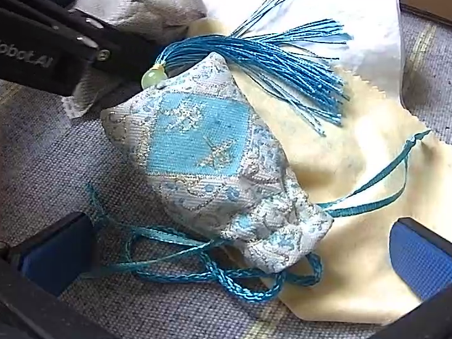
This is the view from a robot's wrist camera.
Vertical direction in the photo, the blue-and-white brocade sachet to the blue tassel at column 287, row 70: up.
The blue tassel, as compared with the blue-and-white brocade sachet, is found further to the right in the image.
